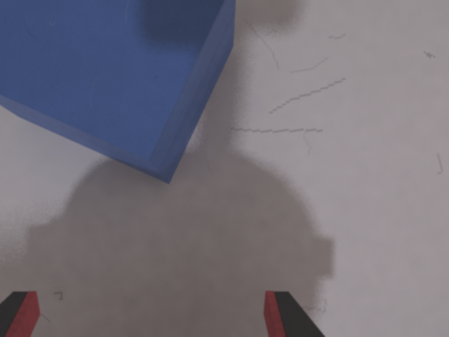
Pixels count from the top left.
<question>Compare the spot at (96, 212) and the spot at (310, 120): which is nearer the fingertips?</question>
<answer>My pick is the spot at (96, 212).</answer>
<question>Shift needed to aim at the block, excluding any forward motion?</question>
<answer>It needs 13 millimeters left and 59 millimeters up.</answer>
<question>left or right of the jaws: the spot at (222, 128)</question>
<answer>Hmm, right.</answer>
